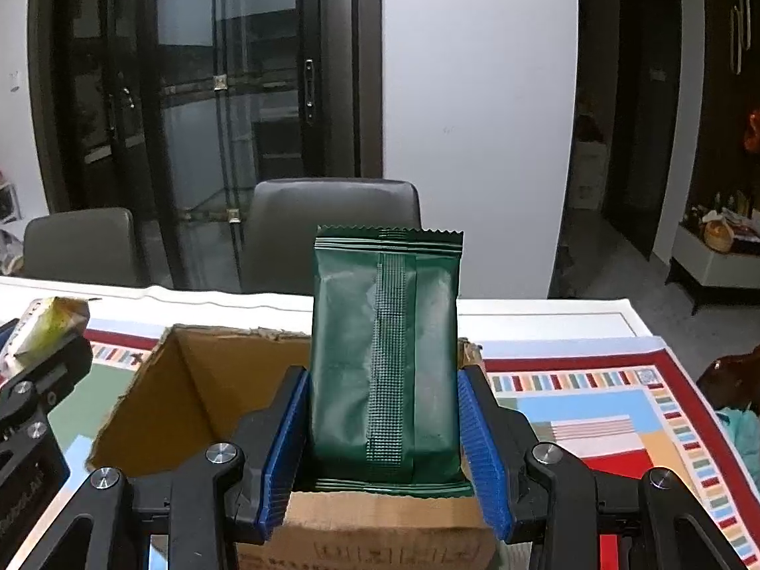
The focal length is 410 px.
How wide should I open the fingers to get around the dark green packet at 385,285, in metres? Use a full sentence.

Width-wise, the dark green packet at 385,285 comes in at 0.043 m.

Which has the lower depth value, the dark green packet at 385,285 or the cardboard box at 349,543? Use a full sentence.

The nearer to the camera, of the dark green packet at 385,285 and the cardboard box at 349,543, is the dark green packet.

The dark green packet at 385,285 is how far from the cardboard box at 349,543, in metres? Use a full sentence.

Measured in 3D, the distance from the cardboard box at 349,543 to the dark green packet at 385,285 is 0.128 m.

